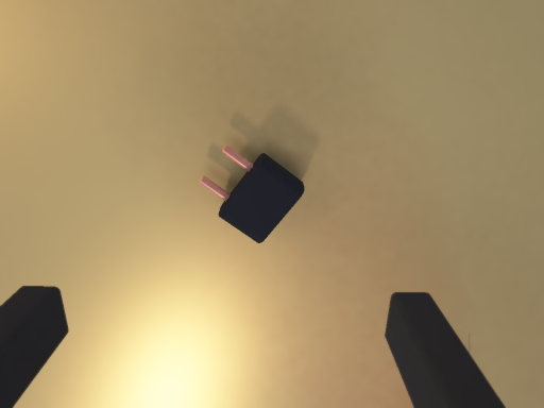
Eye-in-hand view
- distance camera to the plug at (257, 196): 17.8 centimetres.
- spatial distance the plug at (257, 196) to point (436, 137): 9.3 centimetres.
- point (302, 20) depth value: 16.8 centimetres.
